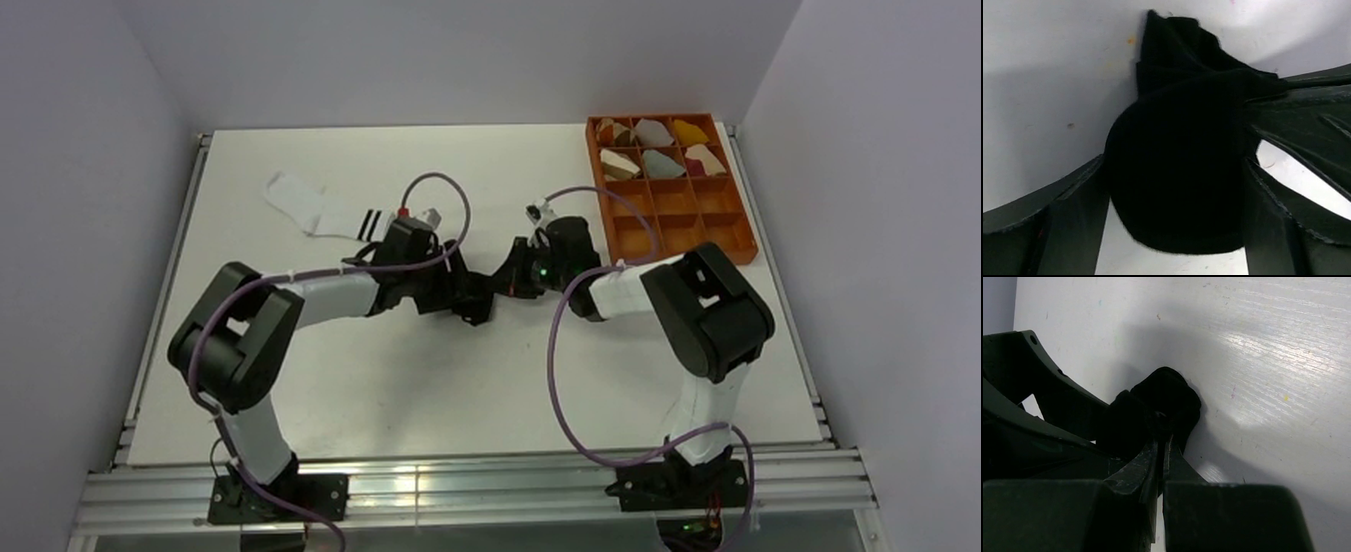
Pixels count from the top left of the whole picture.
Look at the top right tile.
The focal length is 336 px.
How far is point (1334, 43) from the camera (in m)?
0.23
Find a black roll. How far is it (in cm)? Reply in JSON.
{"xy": [1171, 86], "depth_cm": 13.1}
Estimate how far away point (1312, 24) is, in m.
0.21
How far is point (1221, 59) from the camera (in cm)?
15.5
